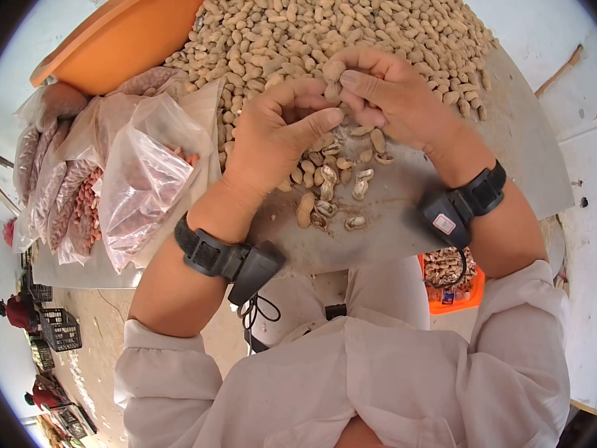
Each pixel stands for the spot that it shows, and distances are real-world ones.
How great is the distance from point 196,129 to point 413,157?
271 millimetres

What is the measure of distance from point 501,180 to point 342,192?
17.6 centimetres

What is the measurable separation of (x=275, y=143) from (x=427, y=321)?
0.53 m

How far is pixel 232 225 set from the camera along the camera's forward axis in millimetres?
191

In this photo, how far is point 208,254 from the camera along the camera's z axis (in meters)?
0.18

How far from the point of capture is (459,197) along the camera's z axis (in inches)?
7.19

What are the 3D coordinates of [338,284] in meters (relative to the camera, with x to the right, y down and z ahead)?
(0.184, 0.278, 1.018)

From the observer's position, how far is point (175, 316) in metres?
0.19

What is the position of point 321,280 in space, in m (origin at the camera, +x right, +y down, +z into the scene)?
(0.102, 0.253, 1.000)

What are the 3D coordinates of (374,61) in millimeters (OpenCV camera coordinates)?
(64, -141, 153)

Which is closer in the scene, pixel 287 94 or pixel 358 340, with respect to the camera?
pixel 287 94

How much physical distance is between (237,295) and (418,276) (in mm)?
435

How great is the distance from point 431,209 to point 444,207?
14 mm

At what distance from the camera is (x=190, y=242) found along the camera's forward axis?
0.607 ft

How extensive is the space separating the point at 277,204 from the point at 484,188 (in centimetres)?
21.8

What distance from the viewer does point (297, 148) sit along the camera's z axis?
6.98 inches

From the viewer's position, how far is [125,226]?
239mm

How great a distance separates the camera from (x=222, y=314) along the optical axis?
0.97 metres

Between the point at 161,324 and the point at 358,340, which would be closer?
the point at 161,324

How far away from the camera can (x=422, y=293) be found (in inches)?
18.62
